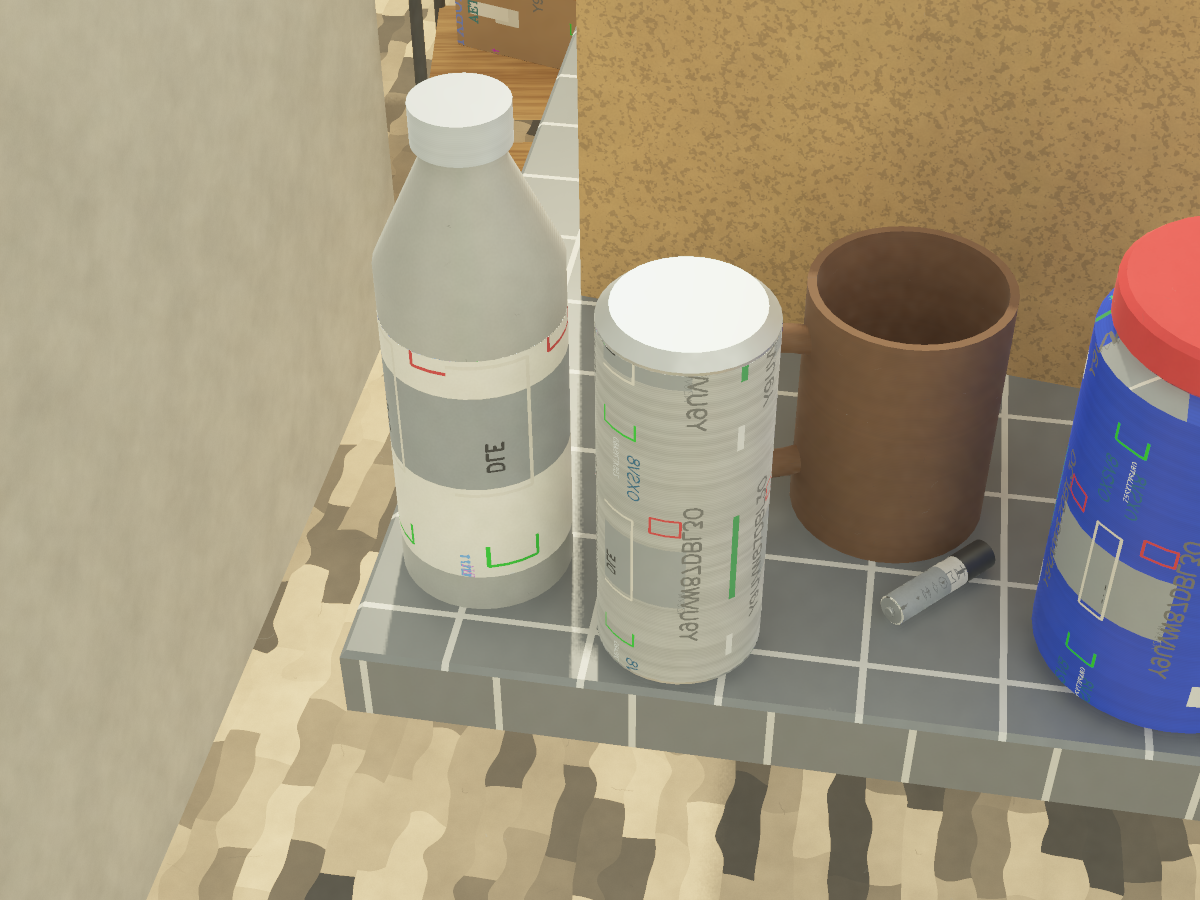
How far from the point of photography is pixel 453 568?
23.34 inches

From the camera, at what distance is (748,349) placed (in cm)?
49.4

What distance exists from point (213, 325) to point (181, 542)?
0.552ft

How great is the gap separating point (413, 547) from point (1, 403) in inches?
21.39

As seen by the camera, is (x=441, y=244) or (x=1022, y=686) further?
(x=1022, y=686)

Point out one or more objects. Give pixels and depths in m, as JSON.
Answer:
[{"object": "can", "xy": [683, 464], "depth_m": 0.511}, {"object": "bottle", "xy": [475, 355], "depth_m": 0.533}]

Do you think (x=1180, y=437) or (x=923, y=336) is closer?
(x=1180, y=437)

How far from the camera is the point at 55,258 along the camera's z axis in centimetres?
110.8

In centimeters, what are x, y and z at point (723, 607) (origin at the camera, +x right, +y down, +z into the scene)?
(3.8, 4.8, 55.4)

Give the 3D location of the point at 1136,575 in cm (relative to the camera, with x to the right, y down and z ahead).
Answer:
(15.5, 3.6, 52.2)

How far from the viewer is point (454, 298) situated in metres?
0.521

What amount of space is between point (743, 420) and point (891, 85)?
0.183 m

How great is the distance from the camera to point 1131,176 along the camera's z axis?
24.62 inches

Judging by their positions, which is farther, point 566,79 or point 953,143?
point 566,79

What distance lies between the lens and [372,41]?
1741 millimetres

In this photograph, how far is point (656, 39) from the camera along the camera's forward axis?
64.9 centimetres

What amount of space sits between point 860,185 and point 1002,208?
0.052 meters

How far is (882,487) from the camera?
596 mm
